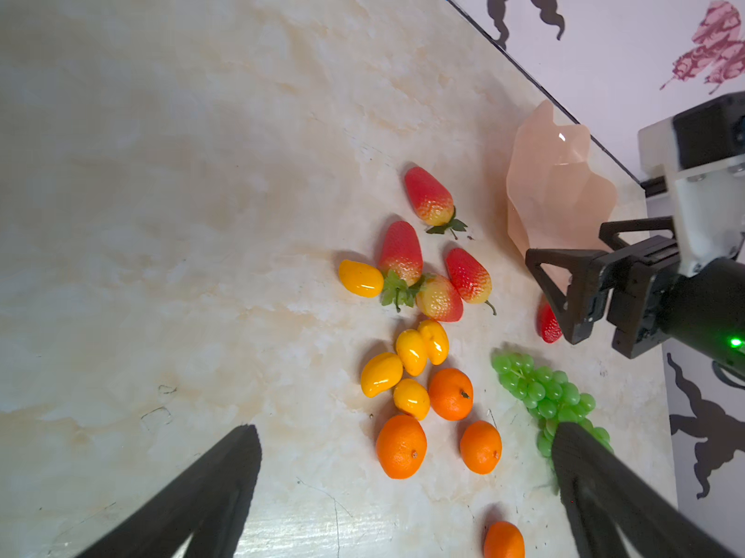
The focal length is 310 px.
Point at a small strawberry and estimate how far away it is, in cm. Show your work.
Pixel: (428, 194)
Edges: (414, 167), (446, 229)
Size in pixels = sqrt((446 - 414)^2 + (229 - 167)^2) = 70 px
Actual size: about 6.5 cm
Distance from the camera = focal length * actual size / size in pixels = 310 * 6.5 / 70 = 28.8 cm
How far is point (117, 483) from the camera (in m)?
0.167
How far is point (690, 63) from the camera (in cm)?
52.2
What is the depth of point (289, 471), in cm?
21.5
